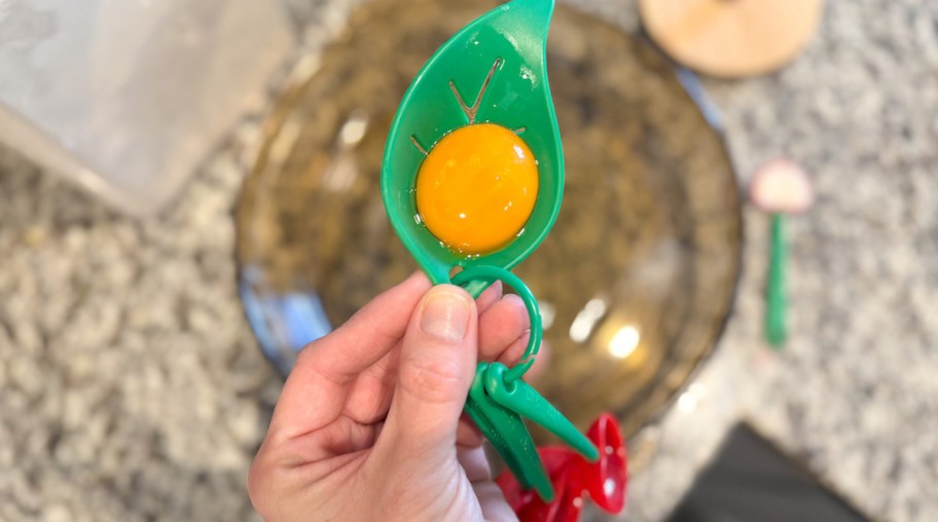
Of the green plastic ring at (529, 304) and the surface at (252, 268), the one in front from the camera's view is the green plastic ring at (529, 304).
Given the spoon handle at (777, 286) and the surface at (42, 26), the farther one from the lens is the spoon handle at (777, 286).
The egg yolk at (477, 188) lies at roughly thirteen inches from the camera.
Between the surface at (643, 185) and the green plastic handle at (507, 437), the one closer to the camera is the green plastic handle at (507, 437).
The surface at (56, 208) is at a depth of eighteen inches.
